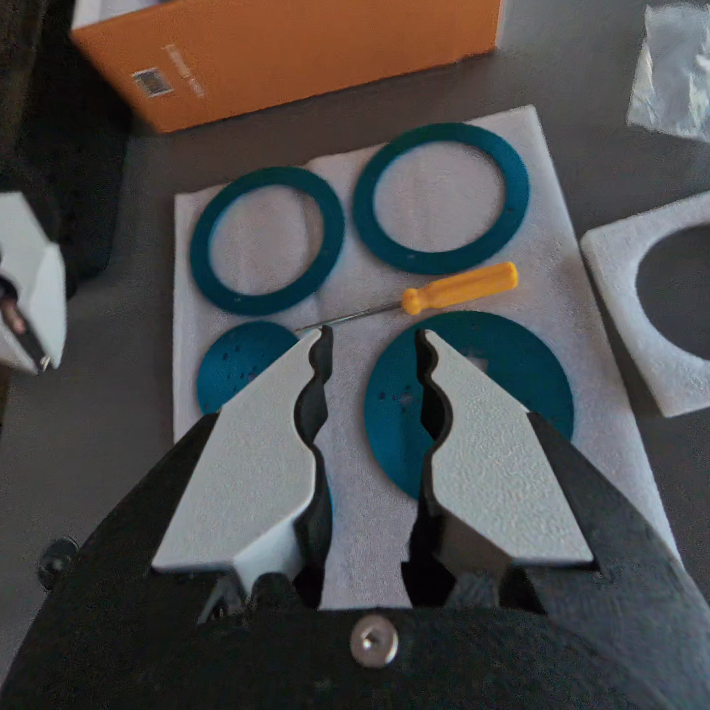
So how far away from us is the spot at pixel (670, 376) in this picture (cm)?
Answer:
19.9
Camera-wise, the spot at pixel (110, 551) or the small blue disc at (235, 363), which is closer?
Answer:
spot at pixel (110, 551)
Does the camera see the open orange cardboard box at (306, 41) at a greater distance than the white foam sheet at (347, 444)?
Answer:
yep
